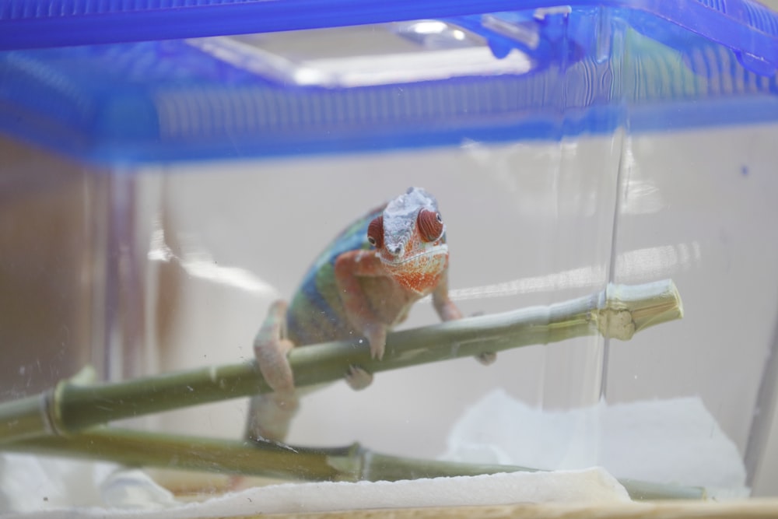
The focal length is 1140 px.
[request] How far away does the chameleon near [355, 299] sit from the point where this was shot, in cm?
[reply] 45.4 centimetres
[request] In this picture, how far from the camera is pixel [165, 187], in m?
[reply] 0.493 metres
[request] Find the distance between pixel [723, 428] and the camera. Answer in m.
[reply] 0.441 metres
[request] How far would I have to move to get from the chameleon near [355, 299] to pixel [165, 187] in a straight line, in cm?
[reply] 10.3 centimetres
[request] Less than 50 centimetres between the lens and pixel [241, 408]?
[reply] yes
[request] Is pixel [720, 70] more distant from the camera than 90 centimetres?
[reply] no
